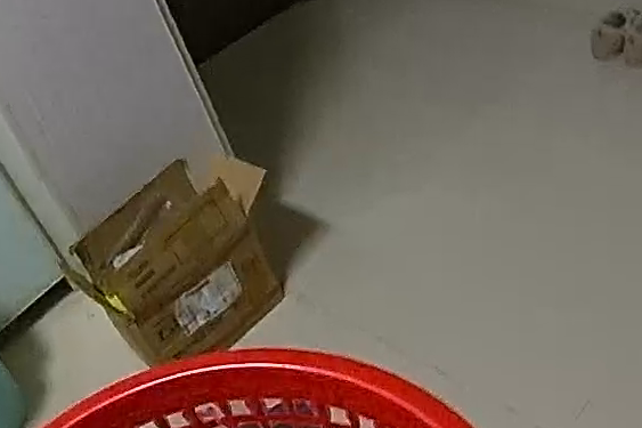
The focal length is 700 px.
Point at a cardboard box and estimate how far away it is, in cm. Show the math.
Position in the image: (177, 266)
Edge pixels: (115, 325), (250, 212)
Apparent size = √((250 − 115)² + (325 − 212)²) = 176 px
True size ≈ 28.1 cm
Distance from the camera = focal length × true size ÷ apparent size = 700 × 28.1 ÷ 176 = 111.8 cm
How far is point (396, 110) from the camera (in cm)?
158.4
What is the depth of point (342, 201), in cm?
140.6
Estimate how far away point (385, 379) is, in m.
0.22
